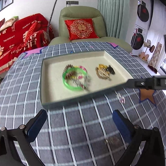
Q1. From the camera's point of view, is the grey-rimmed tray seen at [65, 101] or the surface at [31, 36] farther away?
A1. The surface at [31, 36]

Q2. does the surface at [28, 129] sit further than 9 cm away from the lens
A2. No

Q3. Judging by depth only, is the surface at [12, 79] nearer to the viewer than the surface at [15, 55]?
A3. Yes

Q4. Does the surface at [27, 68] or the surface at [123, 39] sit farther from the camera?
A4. The surface at [123, 39]

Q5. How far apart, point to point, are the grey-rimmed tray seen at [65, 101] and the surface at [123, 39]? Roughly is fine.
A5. About 126 cm

